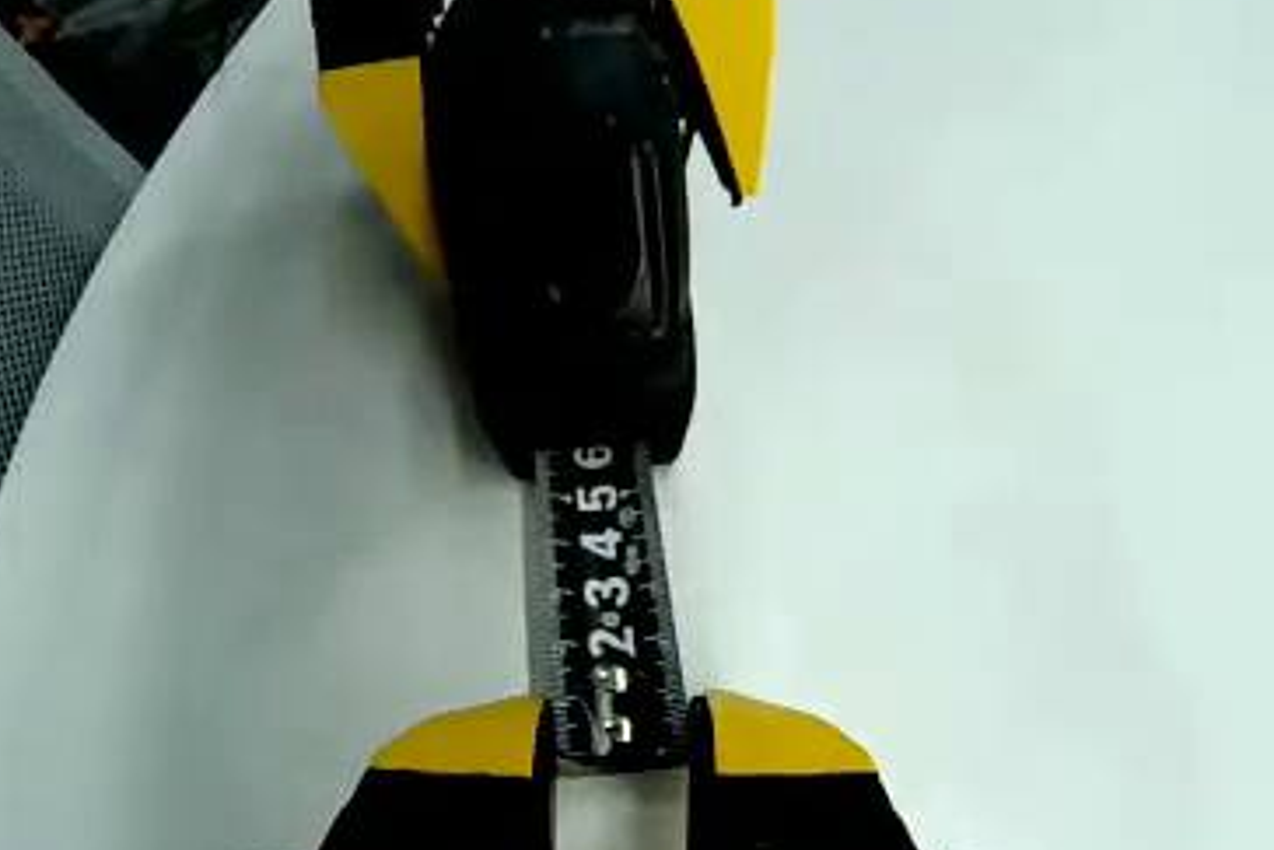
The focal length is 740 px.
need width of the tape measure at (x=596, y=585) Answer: It measures about 2.5 centimetres.
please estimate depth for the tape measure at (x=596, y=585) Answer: The camera is 13.0 centimetres from the tape measure at (x=596, y=585).
